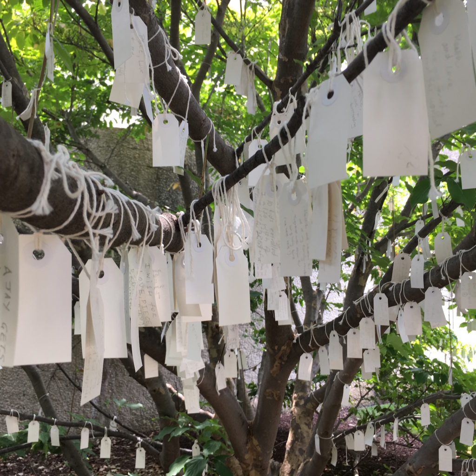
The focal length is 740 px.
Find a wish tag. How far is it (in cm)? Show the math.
Pixel: (394, 117)
Opposite edges: (394, 174), (401, 50)
Span in pixels = √((401 − 394)² + (174 − 50)²) = 124 px
True span ≈ 11.8 cm
Depth = focal length × true span ÷ span in pixels = 740 × 11.8 ÷ 124 = 70.4 cm
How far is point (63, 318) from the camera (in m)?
0.847
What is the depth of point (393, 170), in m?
0.701
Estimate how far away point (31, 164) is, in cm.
75.8
